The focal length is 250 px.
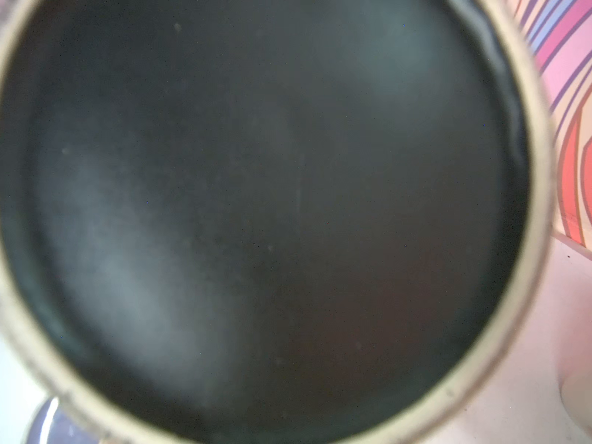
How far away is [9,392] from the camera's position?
0.865 feet

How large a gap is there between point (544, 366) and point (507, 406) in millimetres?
64

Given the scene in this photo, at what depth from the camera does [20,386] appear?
26.7 cm

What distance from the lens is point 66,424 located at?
0.604ft

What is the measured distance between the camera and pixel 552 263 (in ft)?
1.191

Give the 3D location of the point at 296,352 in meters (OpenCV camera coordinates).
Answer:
(0.000, 0.031, 0.063)

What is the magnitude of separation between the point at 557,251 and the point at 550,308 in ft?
0.287

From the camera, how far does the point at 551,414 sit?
0.274 meters

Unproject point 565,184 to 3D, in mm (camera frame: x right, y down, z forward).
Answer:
(371, -49, 381)

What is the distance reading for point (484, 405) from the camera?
10.85 inches

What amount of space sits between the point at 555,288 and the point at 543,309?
3.8 centimetres

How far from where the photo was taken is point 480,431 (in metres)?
0.264

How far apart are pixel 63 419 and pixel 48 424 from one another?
0.039 ft

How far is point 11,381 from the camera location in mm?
269

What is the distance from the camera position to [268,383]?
6.1 cm

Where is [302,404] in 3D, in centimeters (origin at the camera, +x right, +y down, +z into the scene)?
(0.1, 4.2, 6.2)
